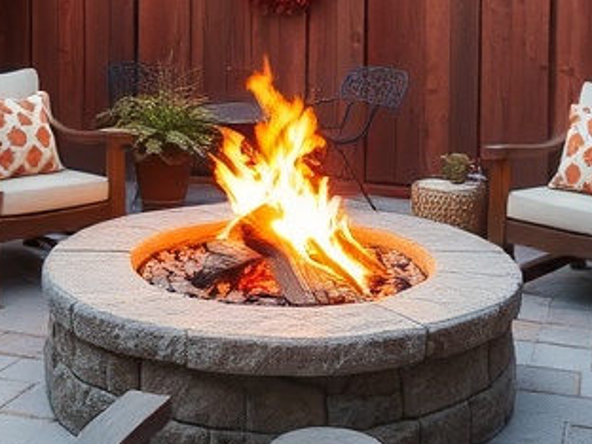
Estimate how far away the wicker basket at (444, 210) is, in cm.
611.7
